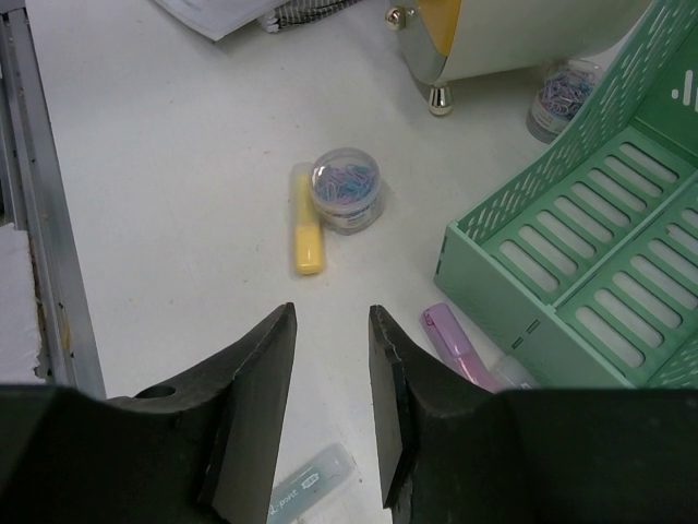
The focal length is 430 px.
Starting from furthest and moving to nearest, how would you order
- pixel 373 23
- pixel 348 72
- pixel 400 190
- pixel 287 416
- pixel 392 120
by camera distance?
pixel 373 23
pixel 348 72
pixel 392 120
pixel 400 190
pixel 287 416

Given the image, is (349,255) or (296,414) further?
(349,255)

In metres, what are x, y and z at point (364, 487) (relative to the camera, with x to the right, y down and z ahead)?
(0.011, 0.151, 0.293)

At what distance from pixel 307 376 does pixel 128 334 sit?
0.158 meters

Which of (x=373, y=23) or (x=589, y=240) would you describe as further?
(x=373, y=23)

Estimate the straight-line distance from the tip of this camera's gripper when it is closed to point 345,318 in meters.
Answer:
0.202

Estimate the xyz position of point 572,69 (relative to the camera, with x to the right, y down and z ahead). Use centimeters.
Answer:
(20.6, -18.4, 39.2)

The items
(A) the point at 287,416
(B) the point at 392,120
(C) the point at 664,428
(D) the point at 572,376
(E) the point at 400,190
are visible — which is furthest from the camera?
(B) the point at 392,120

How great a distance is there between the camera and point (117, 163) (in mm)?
446

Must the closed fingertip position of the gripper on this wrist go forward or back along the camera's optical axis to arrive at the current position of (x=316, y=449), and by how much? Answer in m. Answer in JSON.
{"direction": "forward", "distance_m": 0.157}

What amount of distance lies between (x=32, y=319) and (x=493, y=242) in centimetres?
40.6

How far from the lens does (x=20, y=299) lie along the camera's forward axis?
377 millimetres

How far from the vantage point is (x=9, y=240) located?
40.8 cm

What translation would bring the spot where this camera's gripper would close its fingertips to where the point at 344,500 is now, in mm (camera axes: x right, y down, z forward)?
(3, 142, 141)

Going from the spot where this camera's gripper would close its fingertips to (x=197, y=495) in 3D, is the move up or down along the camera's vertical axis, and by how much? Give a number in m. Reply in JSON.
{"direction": "down", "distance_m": 0.017}

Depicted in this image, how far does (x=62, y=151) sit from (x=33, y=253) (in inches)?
4.89

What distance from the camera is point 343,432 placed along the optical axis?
12.22 inches

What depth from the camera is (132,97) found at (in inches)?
19.27

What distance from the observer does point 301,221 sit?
14.83 inches

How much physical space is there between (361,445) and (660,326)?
245mm

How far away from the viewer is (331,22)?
52.5 cm

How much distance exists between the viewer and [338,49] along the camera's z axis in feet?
1.643

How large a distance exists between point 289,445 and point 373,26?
475mm

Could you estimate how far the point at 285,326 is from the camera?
0.423 ft

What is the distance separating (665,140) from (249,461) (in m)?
0.465

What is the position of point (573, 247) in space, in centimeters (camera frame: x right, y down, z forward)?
(19.1, -1.8, 36.2)

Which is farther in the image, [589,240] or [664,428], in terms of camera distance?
[589,240]
